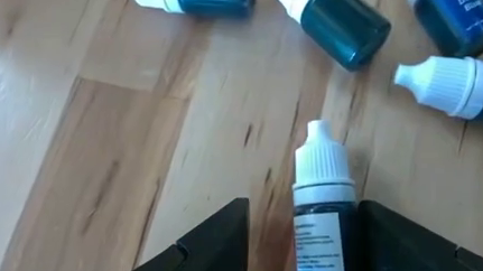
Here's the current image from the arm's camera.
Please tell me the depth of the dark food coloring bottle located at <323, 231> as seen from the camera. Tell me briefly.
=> About 3.8 inches from the camera.
